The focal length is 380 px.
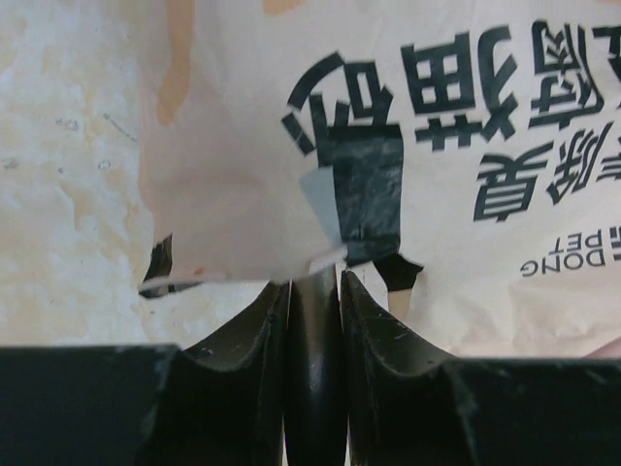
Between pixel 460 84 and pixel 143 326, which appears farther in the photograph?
pixel 143 326

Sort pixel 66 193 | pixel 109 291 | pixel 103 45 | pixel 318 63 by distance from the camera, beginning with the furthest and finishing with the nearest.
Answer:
pixel 109 291 → pixel 66 193 → pixel 103 45 → pixel 318 63

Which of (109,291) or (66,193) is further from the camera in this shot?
(109,291)

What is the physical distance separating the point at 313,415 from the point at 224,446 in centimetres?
5.2

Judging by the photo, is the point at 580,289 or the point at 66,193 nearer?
the point at 580,289

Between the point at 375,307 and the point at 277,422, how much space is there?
0.04 m

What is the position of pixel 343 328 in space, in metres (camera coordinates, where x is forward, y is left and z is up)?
(0.117, -0.009, -0.029)

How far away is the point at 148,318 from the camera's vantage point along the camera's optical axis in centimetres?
23.3

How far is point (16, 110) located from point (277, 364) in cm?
19.2

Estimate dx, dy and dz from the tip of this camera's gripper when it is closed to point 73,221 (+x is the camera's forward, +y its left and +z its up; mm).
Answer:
(60, 136, 26)

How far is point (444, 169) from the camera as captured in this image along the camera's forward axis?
10.8cm

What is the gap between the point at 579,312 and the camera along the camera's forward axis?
0.473ft

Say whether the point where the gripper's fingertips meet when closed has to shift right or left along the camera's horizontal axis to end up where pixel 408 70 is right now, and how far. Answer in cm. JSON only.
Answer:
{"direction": "right", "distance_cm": 2.3}

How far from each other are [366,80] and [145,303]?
0.20 metres

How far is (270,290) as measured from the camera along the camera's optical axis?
0.403 feet

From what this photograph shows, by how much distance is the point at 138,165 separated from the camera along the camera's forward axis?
20.2 cm

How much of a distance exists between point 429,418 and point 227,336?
0.169 feet

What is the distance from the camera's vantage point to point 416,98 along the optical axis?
0.10 m

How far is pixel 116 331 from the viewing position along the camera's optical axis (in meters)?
0.23

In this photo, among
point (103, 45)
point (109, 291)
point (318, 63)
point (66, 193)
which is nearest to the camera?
point (318, 63)

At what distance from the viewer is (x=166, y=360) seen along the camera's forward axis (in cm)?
3.6

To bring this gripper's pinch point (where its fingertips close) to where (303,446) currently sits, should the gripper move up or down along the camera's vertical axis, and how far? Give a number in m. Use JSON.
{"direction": "down", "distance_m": 0.038}

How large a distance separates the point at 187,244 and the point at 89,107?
132mm

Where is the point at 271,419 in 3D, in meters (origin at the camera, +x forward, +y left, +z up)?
(0.086, 0.010, -0.043)

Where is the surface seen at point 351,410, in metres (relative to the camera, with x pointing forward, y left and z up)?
(0.106, -0.010, -0.050)

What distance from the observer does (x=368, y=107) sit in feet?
0.32

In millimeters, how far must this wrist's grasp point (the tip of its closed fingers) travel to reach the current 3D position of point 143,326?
143
